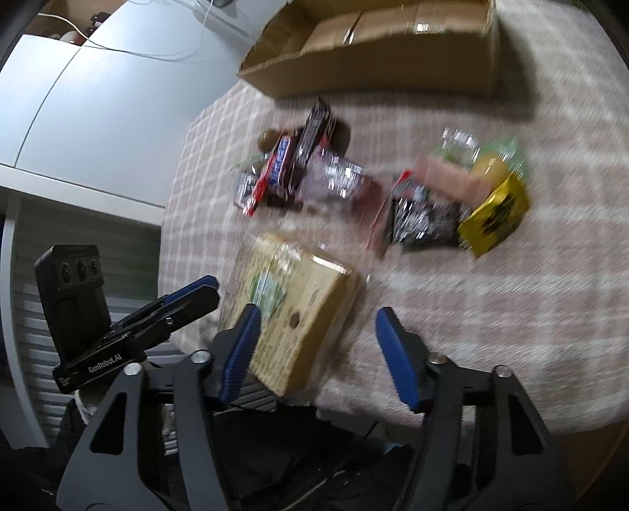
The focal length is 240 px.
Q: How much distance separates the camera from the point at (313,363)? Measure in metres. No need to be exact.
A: 0.16
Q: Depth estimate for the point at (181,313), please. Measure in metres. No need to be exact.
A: 0.14
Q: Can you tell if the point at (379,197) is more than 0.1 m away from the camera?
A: Yes.
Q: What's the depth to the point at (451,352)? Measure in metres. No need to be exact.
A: 0.11
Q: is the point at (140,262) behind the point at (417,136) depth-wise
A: Yes.
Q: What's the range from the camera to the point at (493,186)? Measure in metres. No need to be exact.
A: 0.10
